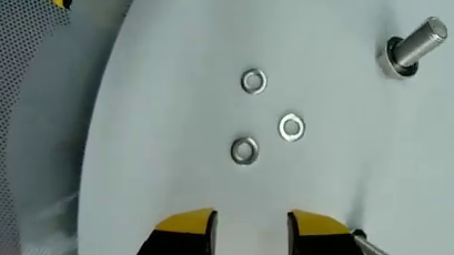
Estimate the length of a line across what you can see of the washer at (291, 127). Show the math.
Physical size ≈ 2.0 cm
Opposite edges: (291, 113), (291, 141)
Apparent size = 141 - 113 = 28 px
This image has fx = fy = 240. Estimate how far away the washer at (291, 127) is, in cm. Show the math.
Depth = focal length * physical size / apparent size = 240 * 2.0 / 28 = 17.1 cm
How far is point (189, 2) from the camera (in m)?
0.19
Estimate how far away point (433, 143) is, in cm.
15.4
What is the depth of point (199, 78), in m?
0.17
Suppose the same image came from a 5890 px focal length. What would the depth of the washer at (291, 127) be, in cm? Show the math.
Depth = focal length * physical size / apparent size = 5890 * 2.0 / 28 = 420.7 cm
